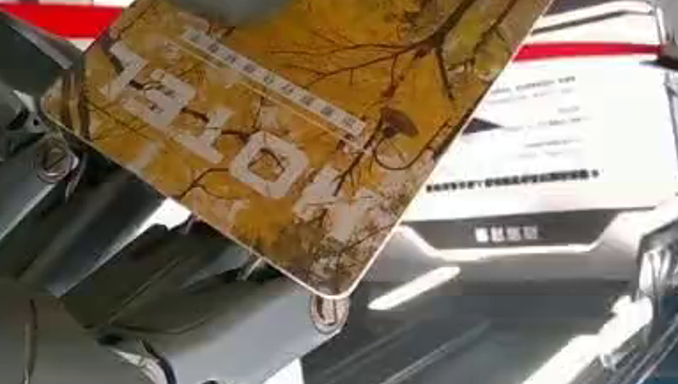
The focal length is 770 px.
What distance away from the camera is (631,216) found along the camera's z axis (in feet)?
22.738

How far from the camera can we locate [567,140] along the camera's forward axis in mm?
7118

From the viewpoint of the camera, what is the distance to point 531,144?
728.3 centimetres

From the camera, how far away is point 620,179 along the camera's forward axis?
22.802 feet

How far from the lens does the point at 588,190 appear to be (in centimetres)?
710.1

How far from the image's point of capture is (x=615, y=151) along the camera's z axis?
693.0 cm
